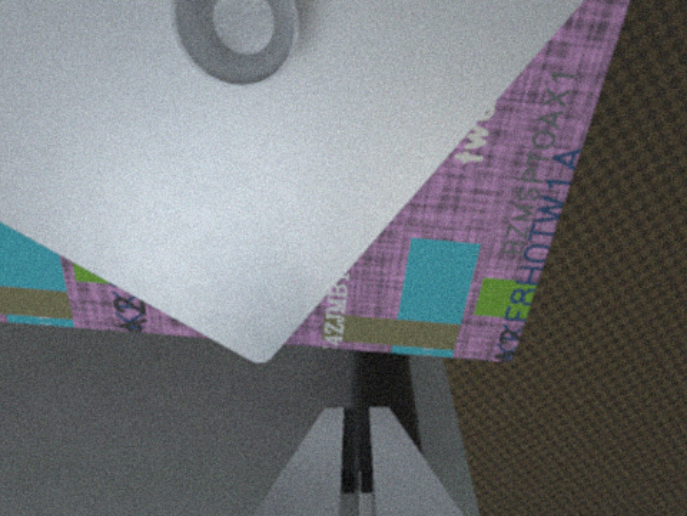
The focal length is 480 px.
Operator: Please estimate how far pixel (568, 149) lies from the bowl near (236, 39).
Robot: 27.3 centimeters.
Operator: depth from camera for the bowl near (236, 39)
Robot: 35.1 centimeters.
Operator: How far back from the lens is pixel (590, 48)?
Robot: 35.0 centimeters.
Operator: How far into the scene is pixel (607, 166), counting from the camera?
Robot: 127.0 centimeters.
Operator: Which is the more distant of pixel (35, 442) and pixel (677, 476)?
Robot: Pixel (677, 476).
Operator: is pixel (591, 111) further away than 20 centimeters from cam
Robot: Yes.
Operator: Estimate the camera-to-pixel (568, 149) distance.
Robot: 38.6 centimeters.
